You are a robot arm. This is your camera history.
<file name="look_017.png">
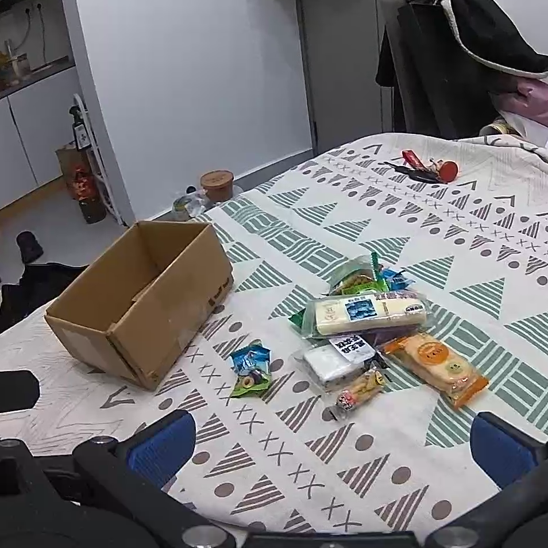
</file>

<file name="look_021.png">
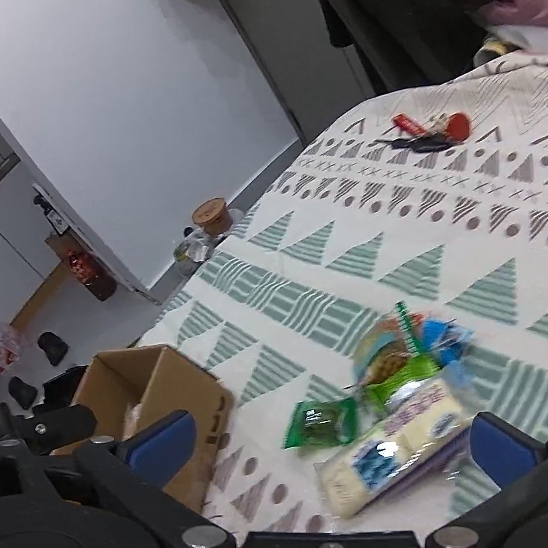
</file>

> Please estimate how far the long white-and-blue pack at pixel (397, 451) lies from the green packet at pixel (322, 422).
7.7 centimeters
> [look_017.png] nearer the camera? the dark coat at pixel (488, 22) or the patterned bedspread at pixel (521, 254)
the patterned bedspread
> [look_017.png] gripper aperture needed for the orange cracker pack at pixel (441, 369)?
4.1 centimeters
